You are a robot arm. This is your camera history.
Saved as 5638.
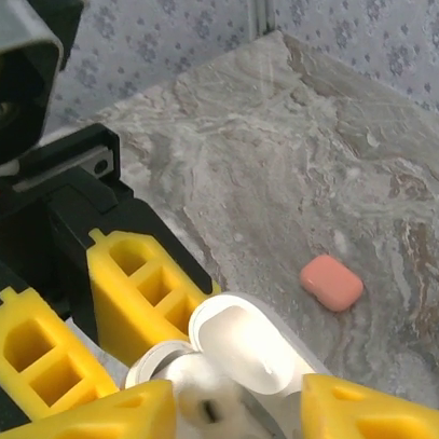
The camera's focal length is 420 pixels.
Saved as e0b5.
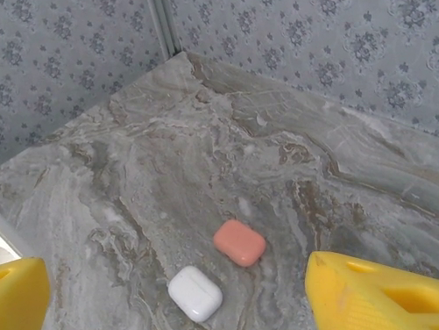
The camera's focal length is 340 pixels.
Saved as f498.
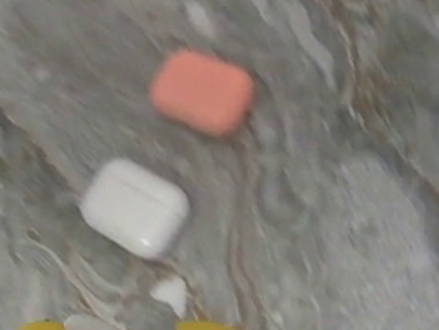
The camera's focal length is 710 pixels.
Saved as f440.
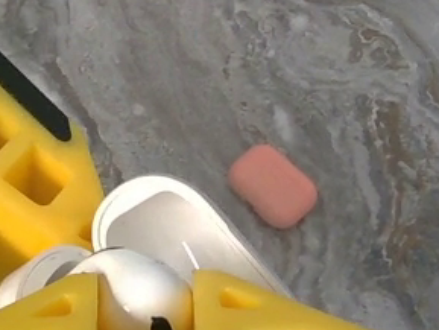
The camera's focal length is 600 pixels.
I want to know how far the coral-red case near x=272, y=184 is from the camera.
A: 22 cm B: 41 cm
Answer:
B
